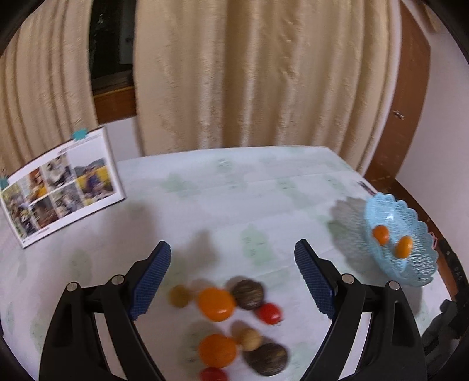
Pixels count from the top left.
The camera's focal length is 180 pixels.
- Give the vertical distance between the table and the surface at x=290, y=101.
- Roughly 0.110 m
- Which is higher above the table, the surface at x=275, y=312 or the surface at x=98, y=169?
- The surface at x=98, y=169
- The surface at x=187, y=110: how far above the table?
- Roughly 0.064 m
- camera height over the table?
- Roughly 0.222 m
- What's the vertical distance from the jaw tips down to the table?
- Roughly 0.110 m
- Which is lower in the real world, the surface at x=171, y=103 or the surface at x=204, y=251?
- The surface at x=204, y=251
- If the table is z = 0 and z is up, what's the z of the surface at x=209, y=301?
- Roughly 0.029 m
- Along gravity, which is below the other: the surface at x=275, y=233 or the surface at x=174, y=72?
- The surface at x=275, y=233
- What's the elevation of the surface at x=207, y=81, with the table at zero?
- Roughly 0.166 m
